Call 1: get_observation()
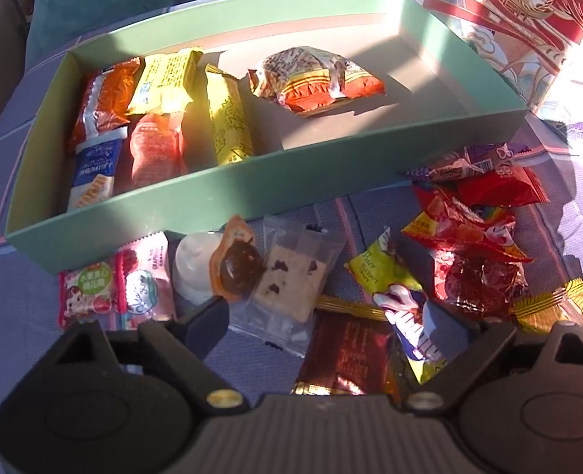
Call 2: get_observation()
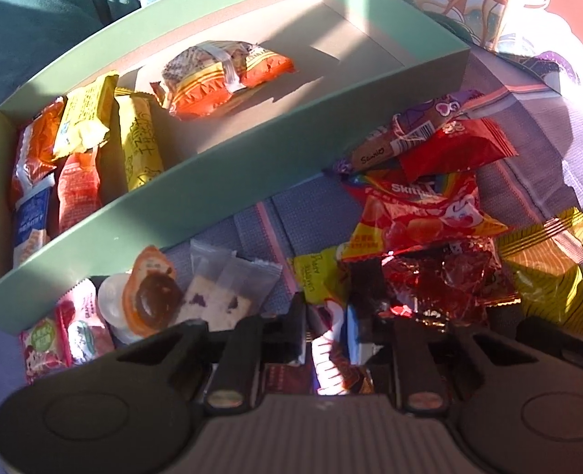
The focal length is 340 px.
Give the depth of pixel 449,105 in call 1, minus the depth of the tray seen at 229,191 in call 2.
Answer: 9cm
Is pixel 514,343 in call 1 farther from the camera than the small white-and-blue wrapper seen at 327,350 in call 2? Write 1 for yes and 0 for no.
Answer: 0
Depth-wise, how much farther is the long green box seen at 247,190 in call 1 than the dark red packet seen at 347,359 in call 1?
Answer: 3cm
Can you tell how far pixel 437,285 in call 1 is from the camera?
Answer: 19cm
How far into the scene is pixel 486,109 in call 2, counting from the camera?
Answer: 21cm
